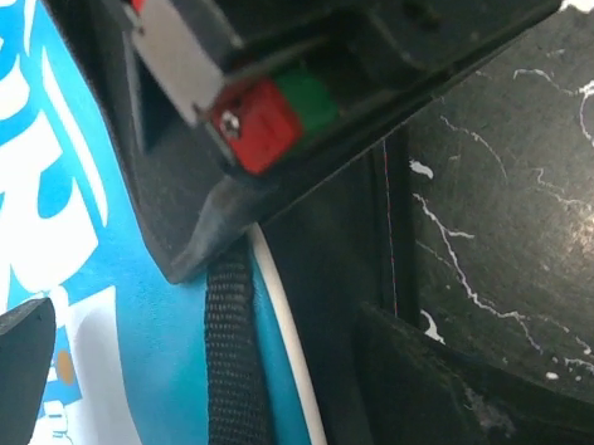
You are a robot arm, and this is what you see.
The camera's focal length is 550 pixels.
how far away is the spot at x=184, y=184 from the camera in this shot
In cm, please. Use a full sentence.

Along the camera's viewing axis, the spot at x=184, y=184 is 9.8 cm out.

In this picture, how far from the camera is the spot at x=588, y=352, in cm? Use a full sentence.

From where the picture was taken, the spot at x=588, y=352 is about 24.9 cm away.

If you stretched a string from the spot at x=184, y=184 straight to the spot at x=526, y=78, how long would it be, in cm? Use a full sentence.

The spot at x=526, y=78 lies at a distance from the spot at x=184, y=184 of about 19.0 cm.

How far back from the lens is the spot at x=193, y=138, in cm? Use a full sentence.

Seen from the camera, the spot at x=193, y=138 lies at a depth of 8.9 cm.

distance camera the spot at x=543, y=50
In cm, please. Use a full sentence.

The camera is separated from the spot at x=543, y=50 by 23.9 cm.

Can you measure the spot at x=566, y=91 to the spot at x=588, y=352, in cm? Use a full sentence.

The spot at x=588, y=352 lies at a distance from the spot at x=566, y=91 of about 10.9 cm.

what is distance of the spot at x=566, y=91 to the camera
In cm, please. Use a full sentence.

The distance from the camera to the spot at x=566, y=91 is 23.9 cm.

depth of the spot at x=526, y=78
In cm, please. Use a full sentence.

By my estimate, the spot at x=526, y=78 is 24.2 cm from the camera.

